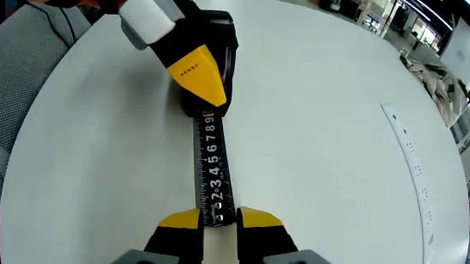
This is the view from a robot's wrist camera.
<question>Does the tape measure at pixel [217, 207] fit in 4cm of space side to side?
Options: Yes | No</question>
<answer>Yes</answer>
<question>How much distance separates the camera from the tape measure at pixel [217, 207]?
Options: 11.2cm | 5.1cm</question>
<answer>11.2cm</answer>
